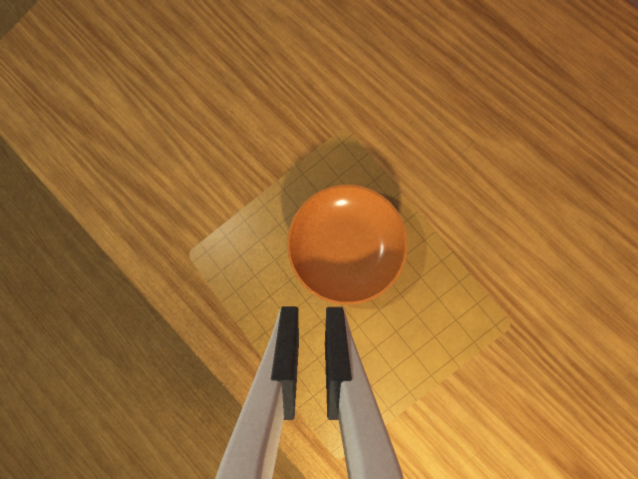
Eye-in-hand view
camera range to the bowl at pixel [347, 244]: 0.35 m
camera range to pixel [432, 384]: 0.33 m
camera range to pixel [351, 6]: 0.37 m
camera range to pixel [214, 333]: 0.36 m
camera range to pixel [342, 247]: 0.35 m
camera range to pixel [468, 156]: 0.35 m
